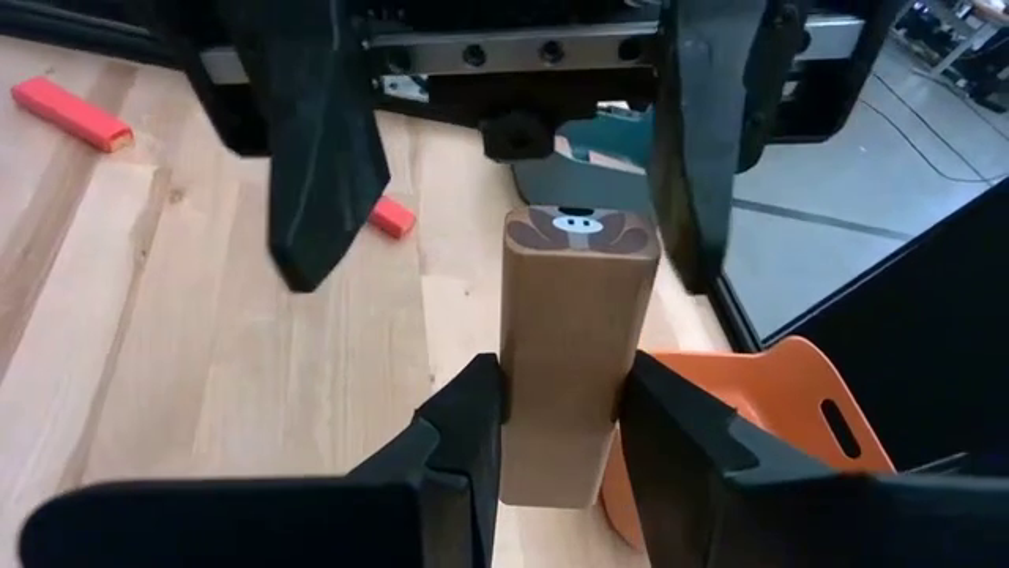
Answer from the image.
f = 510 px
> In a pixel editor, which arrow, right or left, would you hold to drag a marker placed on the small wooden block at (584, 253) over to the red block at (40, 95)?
Left.
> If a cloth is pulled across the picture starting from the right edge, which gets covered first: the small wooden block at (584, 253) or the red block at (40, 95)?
The small wooden block.
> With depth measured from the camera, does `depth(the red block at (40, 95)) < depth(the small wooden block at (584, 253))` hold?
No.
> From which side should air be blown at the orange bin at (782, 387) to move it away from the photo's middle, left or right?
Left.
